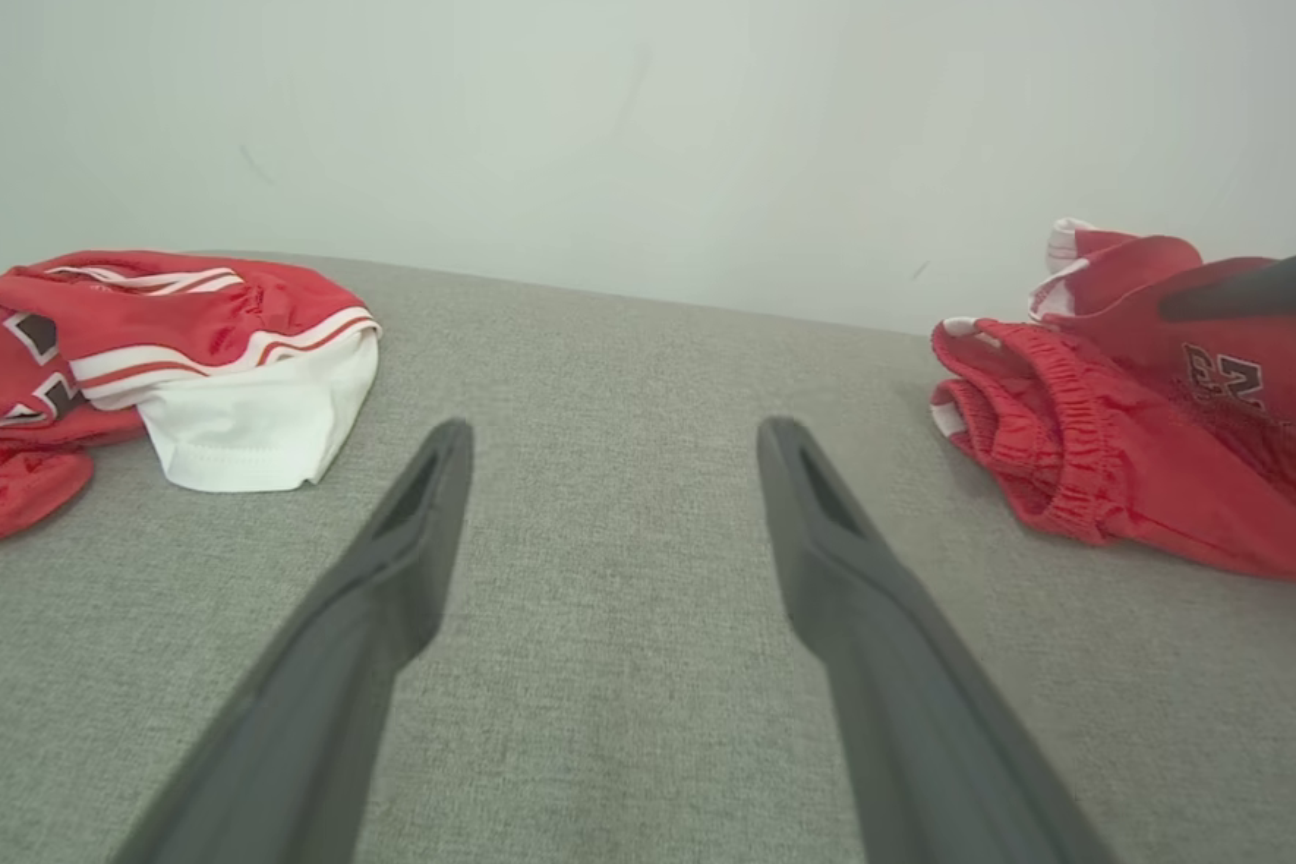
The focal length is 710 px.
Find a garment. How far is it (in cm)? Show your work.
Position in the image: (1214, 440)
Edges: (1184, 555), (1242, 260)
Size in the image = sqrt((1242 - 1184)**2 + (555 - 260)**2) = 301 px
True size ~ 11.7 cm
Depth = focal length * true size / size in the image = 710 * 11.7 / 301 = 27.6 cm
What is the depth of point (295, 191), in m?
0.622
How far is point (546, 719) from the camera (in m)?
0.209
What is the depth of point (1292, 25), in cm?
52.4
